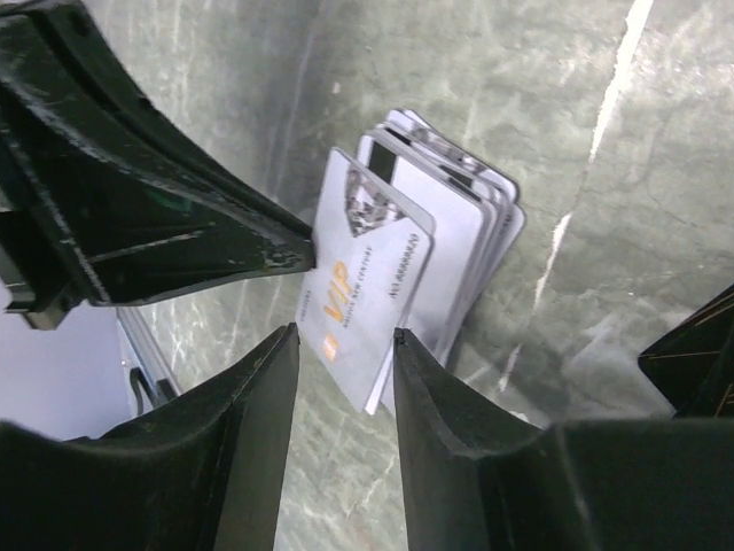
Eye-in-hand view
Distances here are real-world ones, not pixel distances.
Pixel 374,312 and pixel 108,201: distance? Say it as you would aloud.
Four inches.

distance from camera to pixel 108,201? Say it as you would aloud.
Seven inches.

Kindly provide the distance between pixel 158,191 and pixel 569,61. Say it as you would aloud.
Five inches.

